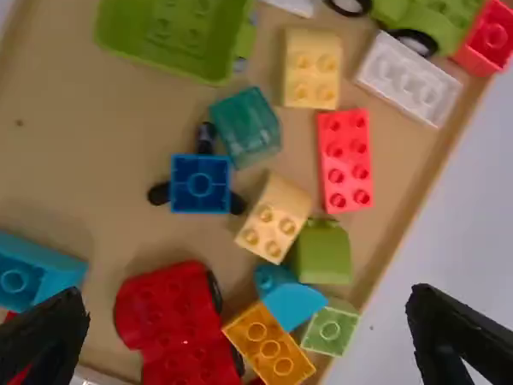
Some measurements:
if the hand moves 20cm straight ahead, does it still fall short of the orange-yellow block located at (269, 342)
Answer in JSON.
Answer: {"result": false}
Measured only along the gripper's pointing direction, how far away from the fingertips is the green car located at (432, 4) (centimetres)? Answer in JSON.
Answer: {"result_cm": 14.2}
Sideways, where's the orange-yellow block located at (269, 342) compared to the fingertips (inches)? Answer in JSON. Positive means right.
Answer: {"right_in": 0.6}
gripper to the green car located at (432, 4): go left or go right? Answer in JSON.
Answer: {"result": "right"}
